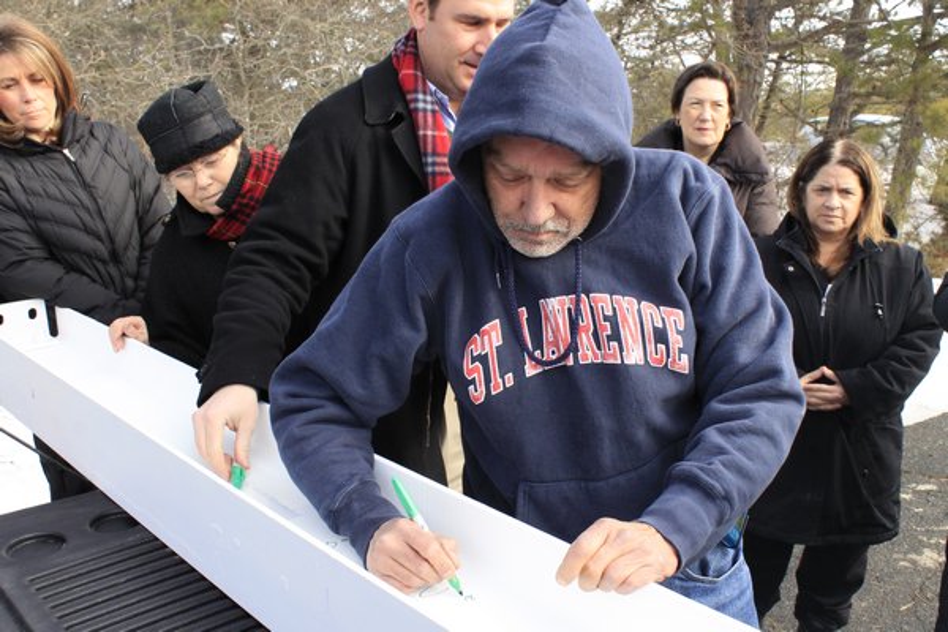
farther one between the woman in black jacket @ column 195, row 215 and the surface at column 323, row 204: The woman in black jacket @ column 195, row 215
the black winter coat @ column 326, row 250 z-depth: 2.52 meters
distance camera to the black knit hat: 2.87 meters
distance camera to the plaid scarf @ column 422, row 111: 2.53 meters
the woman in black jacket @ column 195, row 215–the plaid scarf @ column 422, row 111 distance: 0.69 meters
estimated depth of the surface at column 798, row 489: 3.30 meters
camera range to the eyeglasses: 2.91 meters
